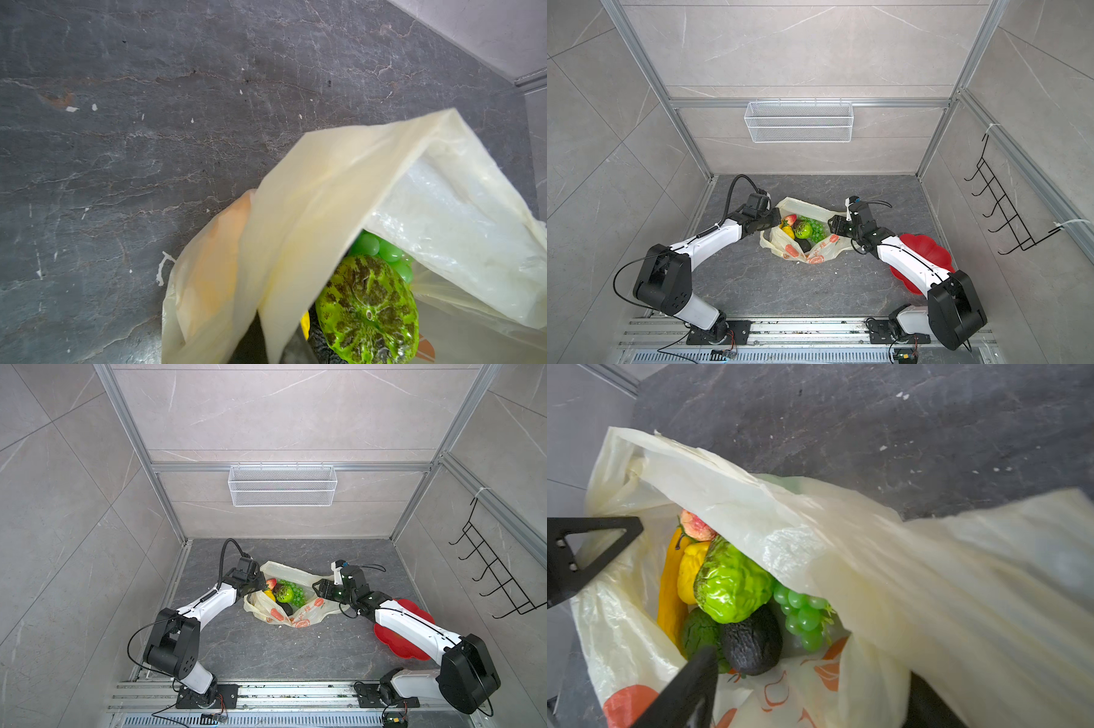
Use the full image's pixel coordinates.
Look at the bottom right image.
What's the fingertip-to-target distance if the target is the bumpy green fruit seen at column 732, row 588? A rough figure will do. 12 cm.
